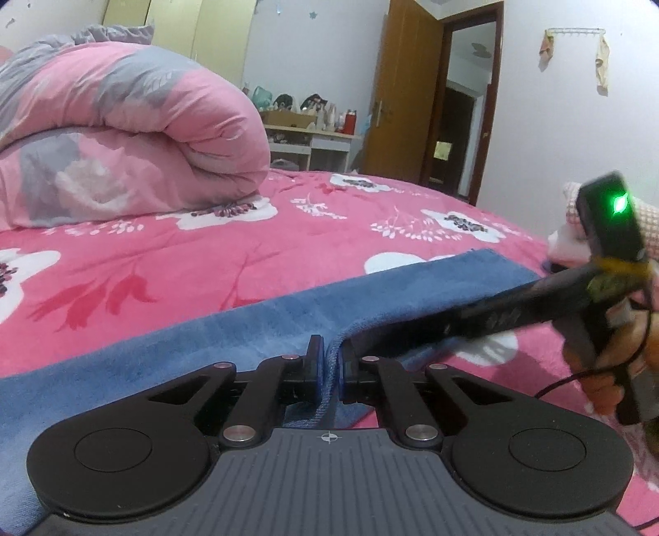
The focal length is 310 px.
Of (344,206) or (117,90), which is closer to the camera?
(117,90)

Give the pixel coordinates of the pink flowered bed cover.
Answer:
(205, 256)

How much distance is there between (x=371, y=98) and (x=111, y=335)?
2366 mm

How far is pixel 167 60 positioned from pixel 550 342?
705 millimetres

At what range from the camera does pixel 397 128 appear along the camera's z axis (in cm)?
211.9

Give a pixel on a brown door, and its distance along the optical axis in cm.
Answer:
(407, 94), 204.1 cm

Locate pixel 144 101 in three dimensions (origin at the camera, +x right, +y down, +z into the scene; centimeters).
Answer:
(-29.3, -26.7, 36.7)

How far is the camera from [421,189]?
1.180 m

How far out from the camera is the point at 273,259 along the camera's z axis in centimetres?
37.2

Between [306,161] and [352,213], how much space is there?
4.871 ft

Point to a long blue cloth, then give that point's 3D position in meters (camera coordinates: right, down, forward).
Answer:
(248, 330), at (-0.062, 0.044, 0.223)

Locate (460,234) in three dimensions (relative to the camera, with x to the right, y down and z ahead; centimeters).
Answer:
(27.2, -7.6, 60.3)

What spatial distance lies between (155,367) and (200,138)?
0.412 metres

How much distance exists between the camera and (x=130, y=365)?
0.162 meters

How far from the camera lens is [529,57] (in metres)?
1.269

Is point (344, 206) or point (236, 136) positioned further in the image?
point (344, 206)

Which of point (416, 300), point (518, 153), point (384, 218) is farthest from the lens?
point (518, 153)

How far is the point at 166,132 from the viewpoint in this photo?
0.430m

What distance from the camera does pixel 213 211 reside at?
0.519m

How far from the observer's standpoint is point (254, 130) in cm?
48.8
